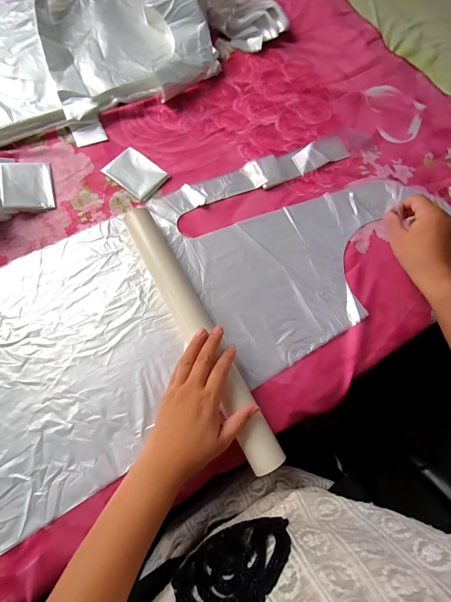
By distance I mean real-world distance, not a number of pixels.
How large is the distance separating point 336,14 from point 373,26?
0.254ft

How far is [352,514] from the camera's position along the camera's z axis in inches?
10.48

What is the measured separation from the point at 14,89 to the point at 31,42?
0.342 ft

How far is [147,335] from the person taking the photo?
38.7 cm

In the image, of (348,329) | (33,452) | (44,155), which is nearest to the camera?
(33,452)

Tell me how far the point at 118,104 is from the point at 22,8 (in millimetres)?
259

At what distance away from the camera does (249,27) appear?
56.2cm

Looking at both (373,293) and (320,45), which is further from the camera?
(320,45)

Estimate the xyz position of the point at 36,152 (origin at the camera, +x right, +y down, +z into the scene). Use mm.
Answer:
(-292, -230, 456)

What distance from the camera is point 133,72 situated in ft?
1.64

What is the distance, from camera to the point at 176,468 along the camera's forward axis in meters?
0.28

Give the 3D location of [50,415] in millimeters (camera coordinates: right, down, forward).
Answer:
(-207, 136, 350)

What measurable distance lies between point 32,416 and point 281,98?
62.8 cm

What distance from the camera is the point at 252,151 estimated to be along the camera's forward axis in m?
0.49

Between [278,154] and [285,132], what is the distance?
51 mm

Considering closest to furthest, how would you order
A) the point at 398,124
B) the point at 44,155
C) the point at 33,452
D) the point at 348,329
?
the point at 33,452, the point at 348,329, the point at 44,155, the point at 398,124

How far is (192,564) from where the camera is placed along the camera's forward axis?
9.85 inches

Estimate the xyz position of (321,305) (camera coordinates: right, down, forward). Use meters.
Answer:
(0.135, 0.006, 0.415)

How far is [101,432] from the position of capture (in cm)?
34.8

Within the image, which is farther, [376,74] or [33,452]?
[376,74]

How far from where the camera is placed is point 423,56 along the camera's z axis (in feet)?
1.88

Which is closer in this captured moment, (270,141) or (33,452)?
(33,452)

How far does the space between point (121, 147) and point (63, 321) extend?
0.955 ft
